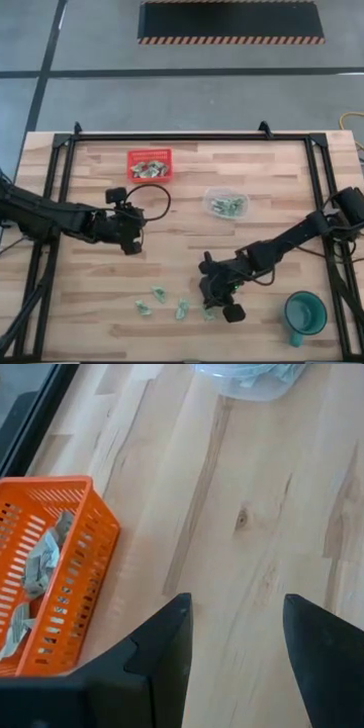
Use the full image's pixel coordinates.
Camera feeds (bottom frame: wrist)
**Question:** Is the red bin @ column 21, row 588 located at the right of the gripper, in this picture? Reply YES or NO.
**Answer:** NO

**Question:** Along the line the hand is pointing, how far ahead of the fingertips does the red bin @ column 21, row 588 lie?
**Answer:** Estimated 6.9in.

